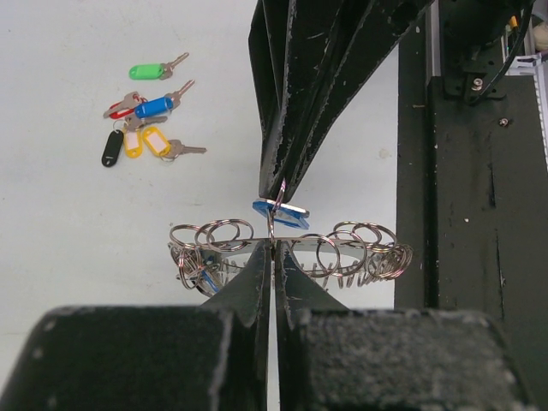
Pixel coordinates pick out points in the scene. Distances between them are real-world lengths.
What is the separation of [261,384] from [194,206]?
0.330 meters

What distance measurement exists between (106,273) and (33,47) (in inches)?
14.48

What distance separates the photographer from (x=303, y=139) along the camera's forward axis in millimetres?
127

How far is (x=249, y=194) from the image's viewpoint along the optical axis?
382 mm

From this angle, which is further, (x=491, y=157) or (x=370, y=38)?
(x=491, y=157)

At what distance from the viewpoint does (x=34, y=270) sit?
37.3 centimetres

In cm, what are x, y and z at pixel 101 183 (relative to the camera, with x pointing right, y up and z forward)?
(-21.2, 3.0, 40.2)

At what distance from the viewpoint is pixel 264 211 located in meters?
0.147

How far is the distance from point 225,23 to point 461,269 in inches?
17.08

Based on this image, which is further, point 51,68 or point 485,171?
point 51,68

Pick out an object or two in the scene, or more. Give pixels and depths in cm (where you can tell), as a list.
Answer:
- keyring (342, 254)
- blue key (283, 214): 14.9 cm

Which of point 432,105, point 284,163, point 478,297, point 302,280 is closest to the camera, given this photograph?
point 302,280

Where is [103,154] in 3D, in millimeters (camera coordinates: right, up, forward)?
(-214, 66, 410)

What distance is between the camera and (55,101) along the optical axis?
1.471 ft

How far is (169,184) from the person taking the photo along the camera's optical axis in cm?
39.4

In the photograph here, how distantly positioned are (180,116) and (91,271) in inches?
8.34

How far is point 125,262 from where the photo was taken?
368mm

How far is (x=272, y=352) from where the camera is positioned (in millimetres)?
84
